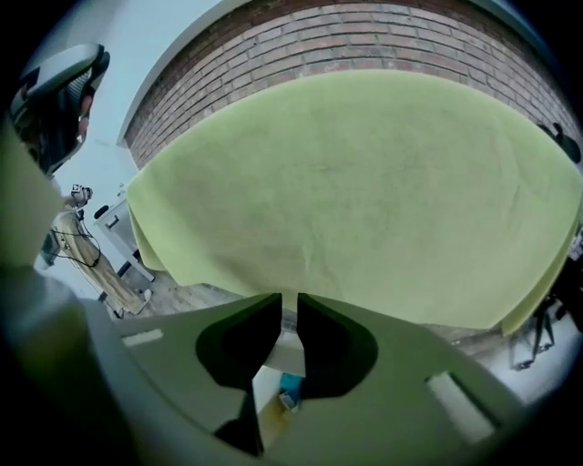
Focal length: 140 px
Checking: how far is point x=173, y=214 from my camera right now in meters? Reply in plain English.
By my estimate, point x=173, y=214 is 0.14 m from the camera.
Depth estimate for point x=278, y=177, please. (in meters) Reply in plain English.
The image puts point x=278, y=177 at a depth of 0.08 m.
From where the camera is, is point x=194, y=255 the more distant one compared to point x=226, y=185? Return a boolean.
True
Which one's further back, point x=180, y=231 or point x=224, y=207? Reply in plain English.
Between point x=224, y=207 and point x=180, y=231, the one that lies farther from the camera is point x=180, y=231.
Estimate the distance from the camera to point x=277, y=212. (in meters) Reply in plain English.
Point x=277, y=212 appears at a camera distance of 0.10 m.
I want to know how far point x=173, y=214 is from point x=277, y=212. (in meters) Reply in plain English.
A string stretched from point x=173, y=214 to point x=277, y=212 would measure 0.15 m.
